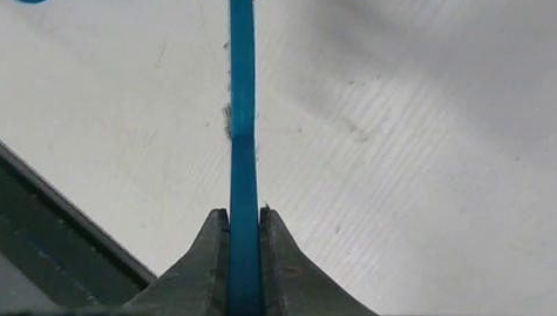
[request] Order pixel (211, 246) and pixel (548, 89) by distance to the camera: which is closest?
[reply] Pixel (211, 246)
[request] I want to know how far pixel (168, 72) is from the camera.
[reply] 35.6 cm
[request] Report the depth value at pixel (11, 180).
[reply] 51.0 cm
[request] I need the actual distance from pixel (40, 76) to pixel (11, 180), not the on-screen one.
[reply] 14.8 cm
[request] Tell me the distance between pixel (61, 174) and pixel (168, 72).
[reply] 18.0 cm
